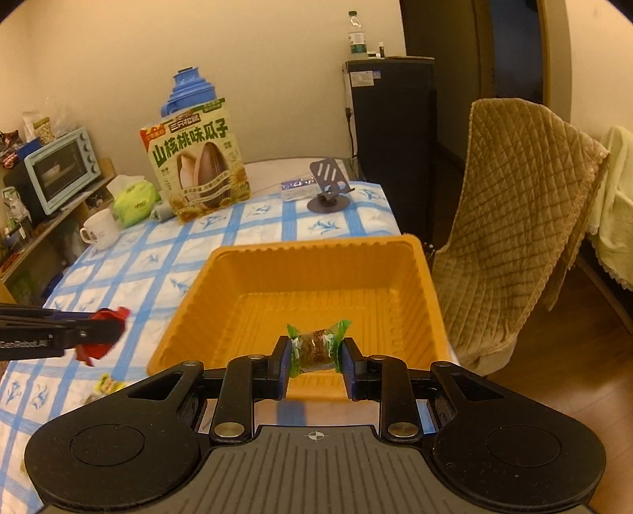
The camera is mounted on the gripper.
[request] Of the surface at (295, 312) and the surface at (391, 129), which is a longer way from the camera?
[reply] The surface at (391, 129) is more distant.
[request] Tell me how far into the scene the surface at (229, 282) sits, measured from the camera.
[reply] Around 15.6in.
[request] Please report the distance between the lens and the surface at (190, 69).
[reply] The camera is 21.8in from the surface at (190, 69).
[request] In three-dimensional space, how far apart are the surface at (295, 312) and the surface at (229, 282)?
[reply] 4.0in
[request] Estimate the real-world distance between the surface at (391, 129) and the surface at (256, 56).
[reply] It comes to 25.4in.
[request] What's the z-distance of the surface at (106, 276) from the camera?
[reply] 20.5in or so.
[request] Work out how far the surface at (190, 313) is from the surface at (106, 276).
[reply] 14.6in
